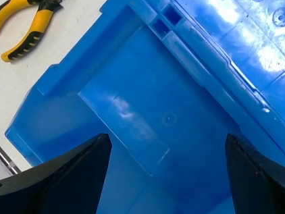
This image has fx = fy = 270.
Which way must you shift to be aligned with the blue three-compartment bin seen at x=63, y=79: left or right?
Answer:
Left.
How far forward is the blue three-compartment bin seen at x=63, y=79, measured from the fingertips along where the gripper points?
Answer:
10.4 centimetres.
